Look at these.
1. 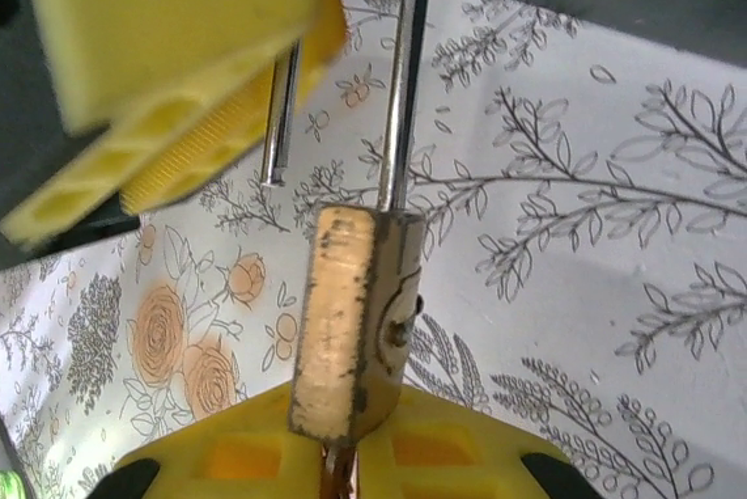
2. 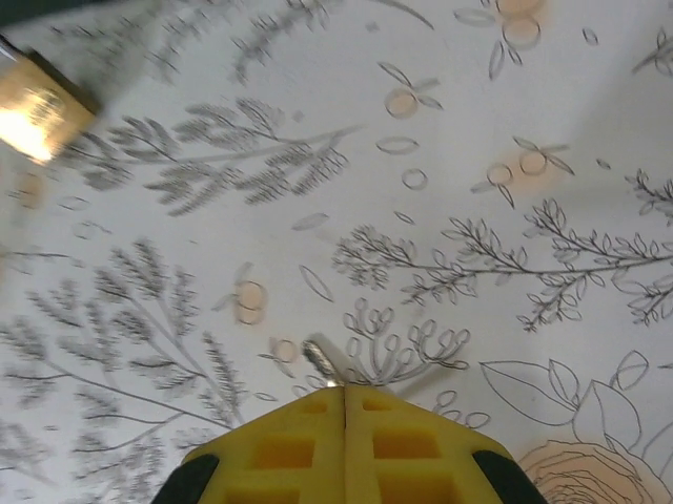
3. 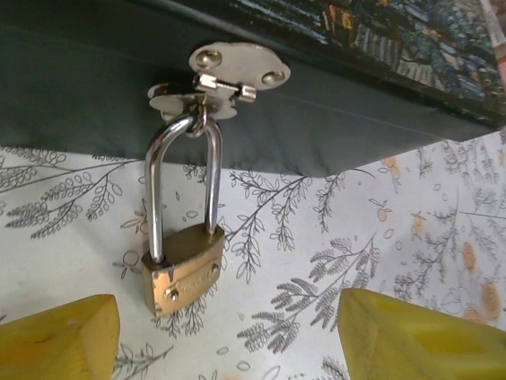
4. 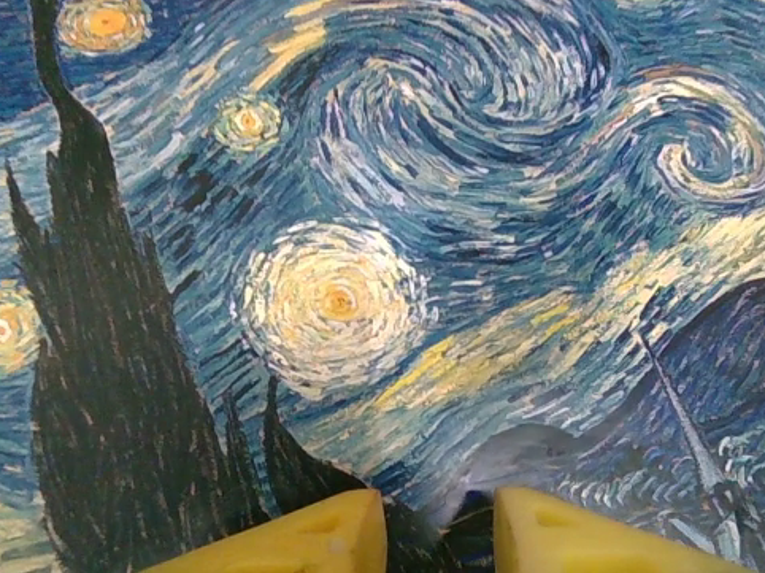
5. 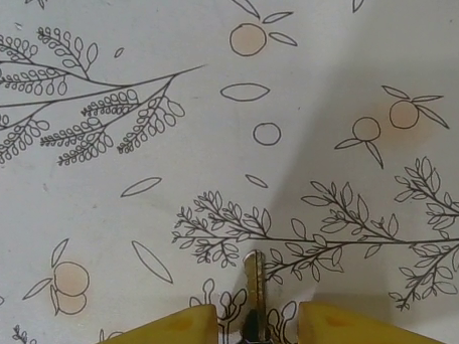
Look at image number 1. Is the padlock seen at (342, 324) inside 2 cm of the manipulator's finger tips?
no

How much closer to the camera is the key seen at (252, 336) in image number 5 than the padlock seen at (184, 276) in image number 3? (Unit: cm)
2.1

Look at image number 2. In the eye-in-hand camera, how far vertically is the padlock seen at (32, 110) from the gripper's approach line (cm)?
up by 5.8

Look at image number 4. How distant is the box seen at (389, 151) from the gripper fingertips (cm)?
6.7

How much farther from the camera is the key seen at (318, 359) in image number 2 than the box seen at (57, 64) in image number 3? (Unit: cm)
5.1

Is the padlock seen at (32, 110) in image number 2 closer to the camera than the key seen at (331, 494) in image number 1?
no

